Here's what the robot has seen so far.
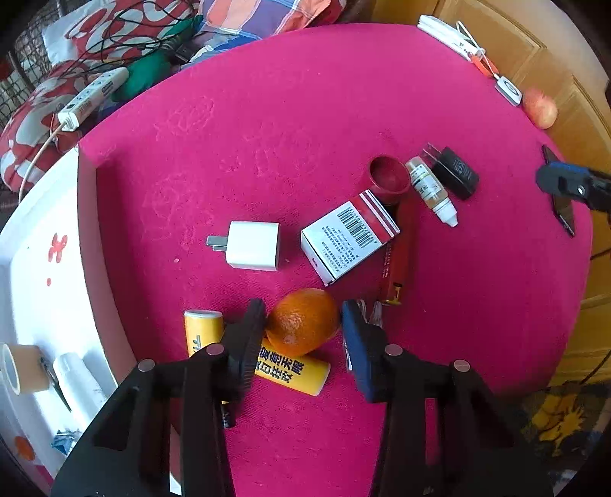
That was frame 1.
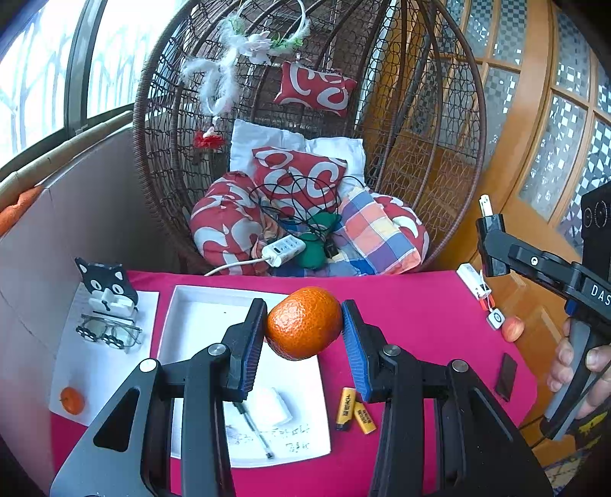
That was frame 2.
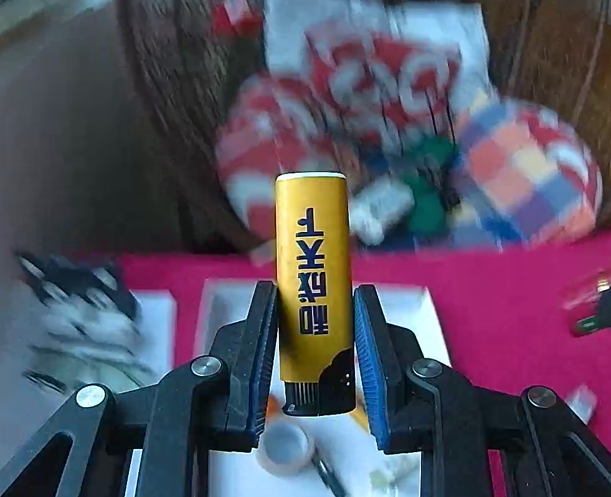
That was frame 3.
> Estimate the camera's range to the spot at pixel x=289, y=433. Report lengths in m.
It's about 0.32 meters away.
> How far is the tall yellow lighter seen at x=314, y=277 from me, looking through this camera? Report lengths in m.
0.11 meters or so.
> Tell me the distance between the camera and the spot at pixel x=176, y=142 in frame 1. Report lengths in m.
The camera is 0.18 meters from the spot at pixel x=176, y=142 in frame 1.
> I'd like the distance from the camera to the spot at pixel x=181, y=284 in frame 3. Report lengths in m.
Estimated at 0.45 meters.
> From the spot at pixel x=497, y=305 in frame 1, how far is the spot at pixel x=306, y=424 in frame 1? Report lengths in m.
Roughly 0.19 meters in a straight line.
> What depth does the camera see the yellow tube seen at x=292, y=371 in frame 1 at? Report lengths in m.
Its depth is about 0.13 meters.
